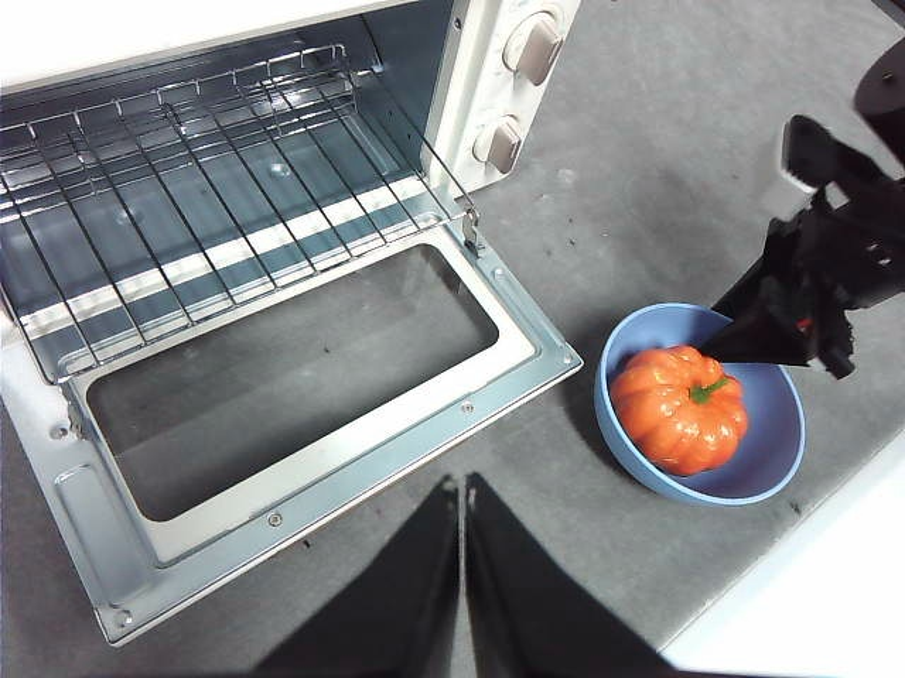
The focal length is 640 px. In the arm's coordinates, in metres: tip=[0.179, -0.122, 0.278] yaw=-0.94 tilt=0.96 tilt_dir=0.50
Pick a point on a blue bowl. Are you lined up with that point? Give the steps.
Blue bowl: pixel (777, 452)
Going straight down, the gripper lands at: (379, 670)
Gap right in the picture ≈ 0.237 m
Gap up in the picture ≈ 0.119 m
Picture right, in the arm's axes = (cos(yaw), sin(yaw)) = (cos(-0.94), sin(-0.94)) = (0.590, -0.808)
Picture up, in the arm's axes = (-sin(yaw), cos(yaw)) = (0.808, 0.590)
Move = gap right × picture right + gap up × picture up = 0.237 × (0.590, -0.808) + 0.119 × (0.808, 0.590) = (0.236, -0.121) m
Goal = tip + move = (0.179, -0.122) + (0.236, -0.121) = (0.415, -0.243) m
Distance to move = √(0.236² + (-0.121)²) = 0.265 m
Lined up (within 0.02 m)? 0.265 ≥ 0.02, so no
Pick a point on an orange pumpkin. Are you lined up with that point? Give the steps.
Orange pumpkin: pixel (682, 407)
Going straight down, the gripper lands at: (379, 670)
Gap right in the picture ≈ 0.173 m
Gap up in the picture ≈ 0.141 m
Picture right, in the arm's axes = (cos(yaw), sin(yaw)) = (cos(-0.94), sin(-0.94)) = (0.590, -0.808)
Picture up, in the arm's axes = (-sin(yaw), cos(yaw)) = (0.808, 0.590)
Move = gap right × picture right + gap up × picture up = 0.173 × (0.590, -0.808) + 0.141 × (0.808, 0.590) = (0.216, -0.057) m
Goal = tip + move = (0.179, -0.122) + (0.216, -0.057) = (0.395, -0.179) m
Distance to move = √(0.216² + (-0.057)²) = 0.223 m
Lined up (within 0.02 m)? 0.223 ≥ 0.02, so no
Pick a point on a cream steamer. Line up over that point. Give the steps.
Cream steamer: pixel (481, 58)
Going straight down, the gripper lands at: (379, 670)
Gap right in the picture ≈ 0.028 m
Gap up in the picture ≈ 0.291 m
Picture right, in the arm's axes = (cos(yaw), sin(yaw)) = (cos(-0.94), sin(-0.94)) = (0.590, -0.808)
Picture up, in the arm's axes = (-sin(yaw), cos(yaw)) = (0.808, 0.590)
Move = gap right × picture right + gap up × picture up = 0.028 × (0.590, -0.808) + 0.291 × (0.808, 0.590) = (0.252, 0.149) m
Goal = tip + move = (0.179, -0.122) + (0.252, 0.149) = (0.431, 0.027) m
Distance to move = √(0.252² + 0.149²) = 0.293 m
Lined up to begin with (within 0.02 m)? 0.293 ≥ 0.02, so no
